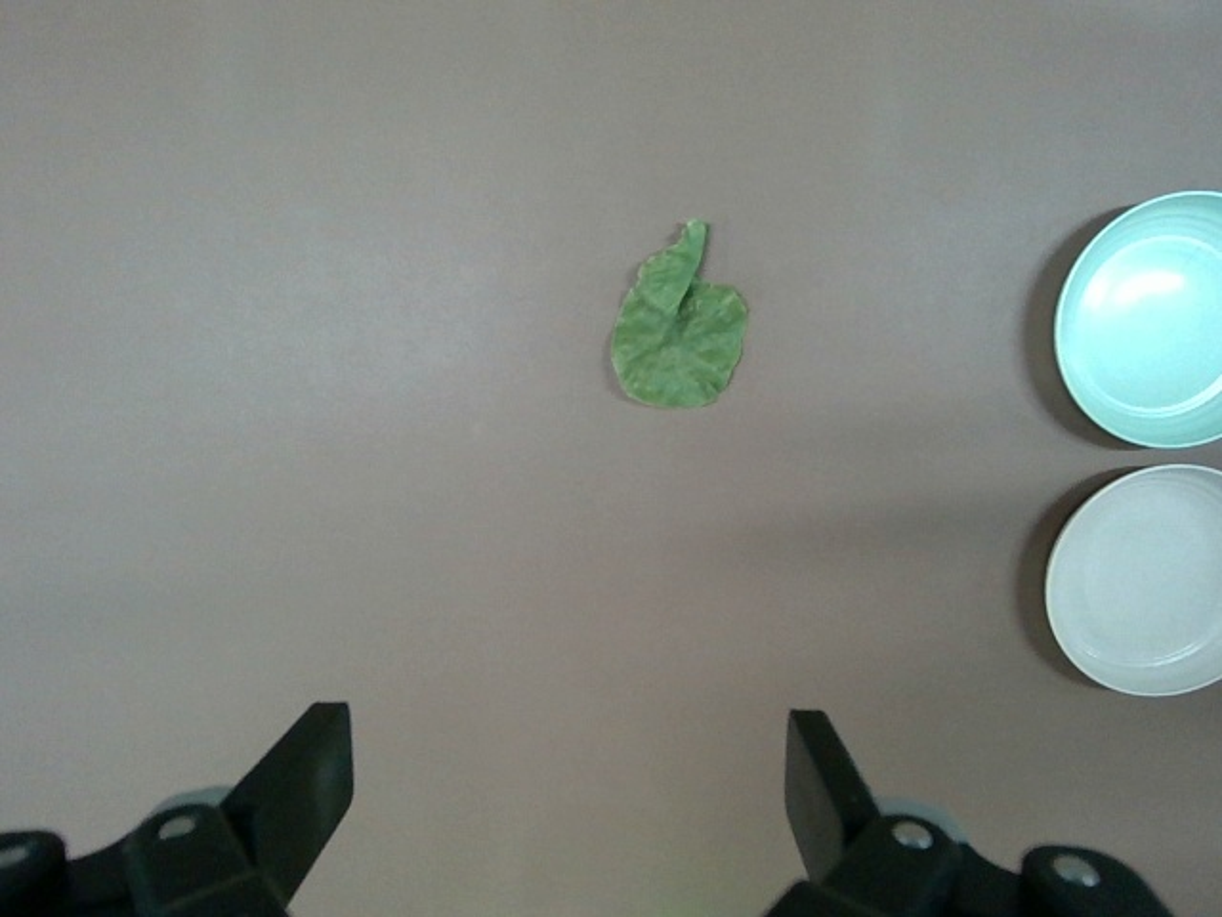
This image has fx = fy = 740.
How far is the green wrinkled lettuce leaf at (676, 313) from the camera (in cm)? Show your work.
Physical span: about 9.9 cm
Edge pixels: (625, 296), (743, 336)
Apparent span = sqrt((743 - 625)^2 + (336 - 296)^2) = 125 px
Distance = focal length * physical span / apparent span = 740 * 9.9 / 125 = 58.6 cm
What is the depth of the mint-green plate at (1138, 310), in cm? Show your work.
Physical span: about 18.6 cm
Edge pixels: (1137, 205), (1137, 444)
Apparent span = 444 - 205 = 239 px
Distance = focal length * physical span / apparent span = 740 * 18.6 / 239 = 57.6 cm
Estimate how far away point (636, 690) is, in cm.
64.6
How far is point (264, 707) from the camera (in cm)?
65.0
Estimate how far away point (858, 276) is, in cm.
59.6
